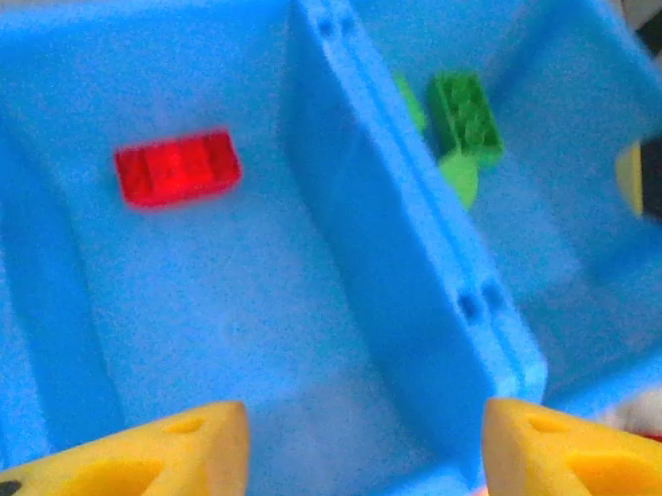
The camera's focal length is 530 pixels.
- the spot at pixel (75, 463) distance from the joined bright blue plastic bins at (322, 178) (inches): 8.7
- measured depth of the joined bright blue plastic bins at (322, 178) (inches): 11.0
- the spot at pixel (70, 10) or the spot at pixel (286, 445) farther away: spot at pixel (286, 445)
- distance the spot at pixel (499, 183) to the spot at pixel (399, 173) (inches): 6.4
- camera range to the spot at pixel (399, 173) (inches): 8.2
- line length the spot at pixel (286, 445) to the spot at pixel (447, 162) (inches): 7.1
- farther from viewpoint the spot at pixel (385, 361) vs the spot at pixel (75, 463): spot at pixel (385, 361)
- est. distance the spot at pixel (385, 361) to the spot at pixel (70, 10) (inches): 8.5
